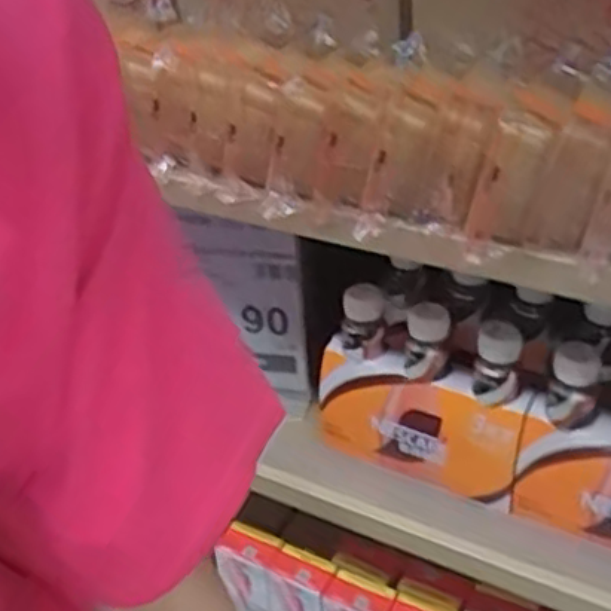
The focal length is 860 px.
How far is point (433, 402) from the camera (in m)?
0.659
